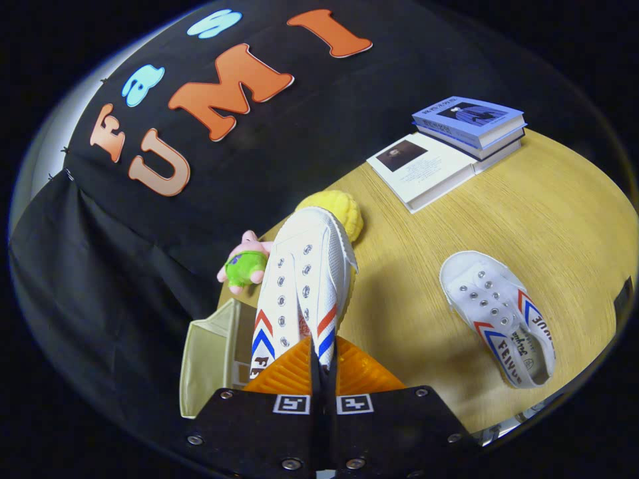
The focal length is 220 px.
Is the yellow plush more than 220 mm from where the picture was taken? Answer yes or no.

Yes.

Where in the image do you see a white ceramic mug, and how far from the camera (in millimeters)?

I don't see a white ceramic mug.

